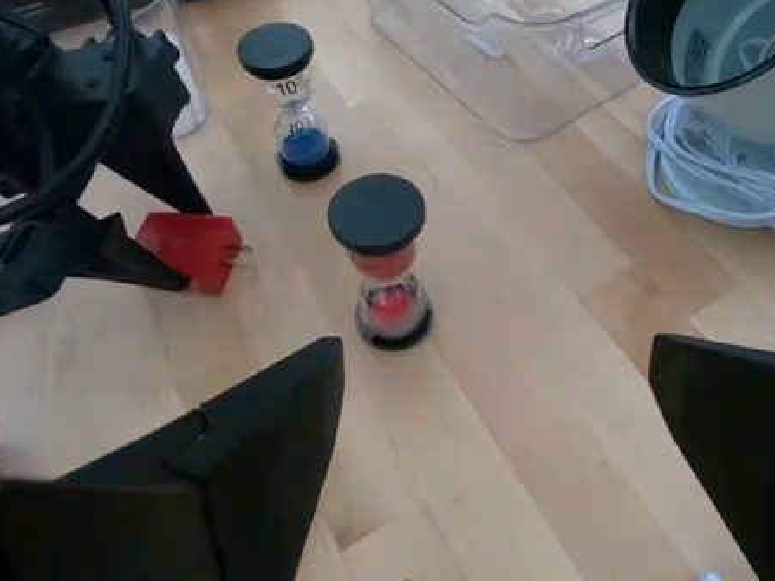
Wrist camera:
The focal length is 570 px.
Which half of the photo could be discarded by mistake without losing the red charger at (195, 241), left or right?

Right

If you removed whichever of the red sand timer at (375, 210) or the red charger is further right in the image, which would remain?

The red charger

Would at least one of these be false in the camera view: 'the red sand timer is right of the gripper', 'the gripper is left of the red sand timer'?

Yes

